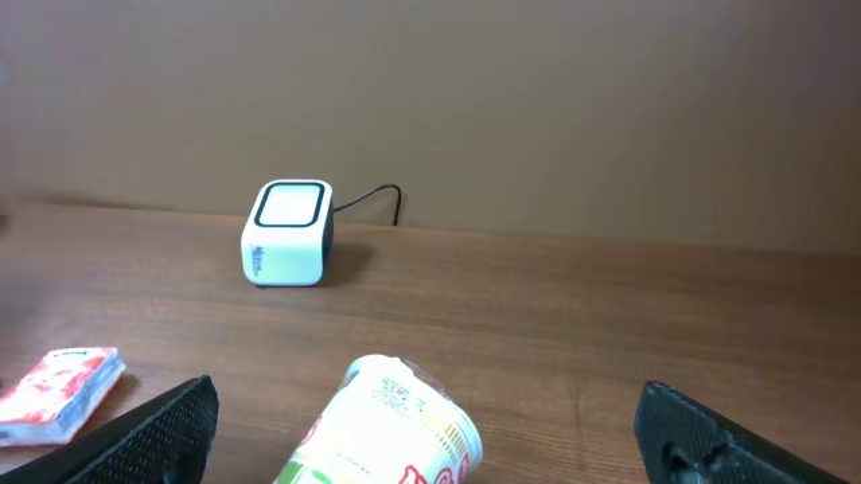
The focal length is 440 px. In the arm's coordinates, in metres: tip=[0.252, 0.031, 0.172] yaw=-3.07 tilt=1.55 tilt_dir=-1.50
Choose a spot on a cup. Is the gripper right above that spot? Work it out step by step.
Cup: pixel (393, 434)
Spot straight below the gripper: below the picture
Offset right in the picture ≈ -0.015 m
Offset up in the picture ≈ 0.083 m
Picture right, in the arm's axes = (cos(yaw), sin(yaw)) = (cos(-3.07), sin(-3.07)) = (-0.997, -0.072)
Picture up, in the arm's axes = (-sin(yaw), cos(yaw)) = (0.072, -0.997)
Move = offset right * picture right + offset up * picture up = -0.015 * (-0.997, -0.072) + 0.083 * (0.072, -0.997) = (0.021, -0.082) m
Target = tip + move = (0.252, 0.031) + (0.021, -0.082) = (0.273, -0.051) m
Length of the move = sqrt(0.021^2 + (-0.082)^2) = 0.085 m
Lined up (within 0.02 m)? 0.085 >= 0.02, so no
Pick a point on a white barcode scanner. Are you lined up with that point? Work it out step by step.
White barcode scanner: pixel (288, 233)
Spot straight below the gripper: below the picture
Offset right in the picture ≈ -0.153 m
Offset up in the picture ≈ 0.366 m
Picture right, in the arm's axes = (cos(yaw), sin(yaw)) = (cos(-3.07), sin(-3.07)) = (-0.997, -0.072)
Picture up, in the arm's axes = (-sin(yaw), cos(yaw)) = (0.072, -0.997)
Move = offset right * picture right + offset up * picture up = -0.153 * (-0.997, -0.072) + 0.366 * (0.072, -0.997) = (0.179, -0.354) m
Target = tip + move = (0.252, 0.031) + (0.179, -0.354) = (0.431, -0.323) m
Length of the move = sqrt(0.179^2 + (-0.354)^2) = 0.397 m
Lined up (within 0.02 m)? 0.397 >= 0.02, so no
